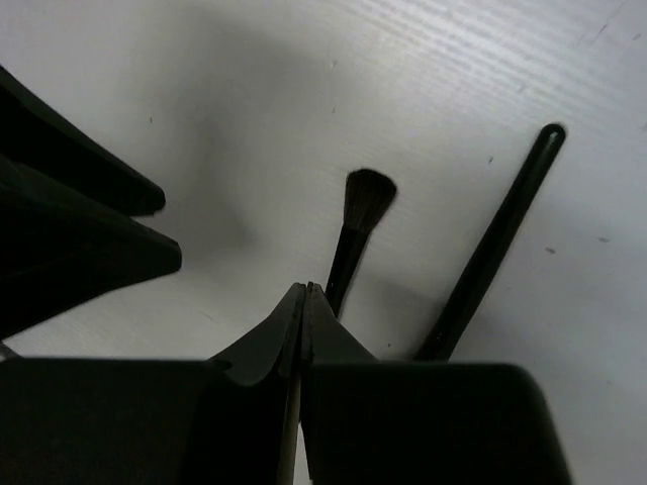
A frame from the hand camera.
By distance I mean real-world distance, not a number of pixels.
- the spot at (381, 64)–the spot at (628, 142) distance: 11.4 cm
- dist the spot at (200, 14) to the spot at (548, 361): 26.3 cm
- which nearer the spot at (628, 142) vs the spot at (548, 361): The spot at (628, 142)
- deeper of the spot at (616, 186) and the spot at (200, 14): The spot at (200, 14)
- the spot at (65, 99) / the spot at (313, 166) distance: 18.4 cm
- camera-to-spot at (65, 99) distance: 26.4 cm
- the spot at (381, 64) camera depth: 19.2 cm
- the spot at (313, 166) camera depth: 21.7 cm
